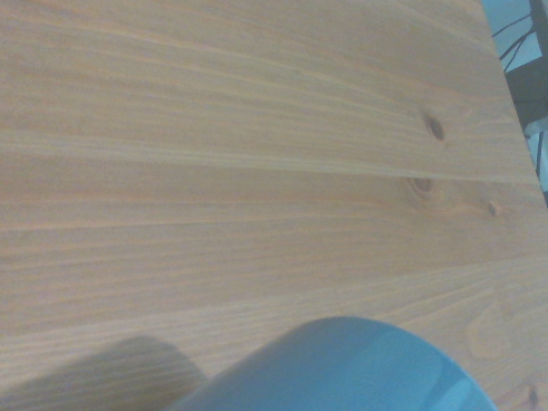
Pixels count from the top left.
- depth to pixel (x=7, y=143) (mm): 173
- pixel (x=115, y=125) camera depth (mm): 200
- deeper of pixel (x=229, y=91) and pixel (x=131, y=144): pixel (x=229, y=91)
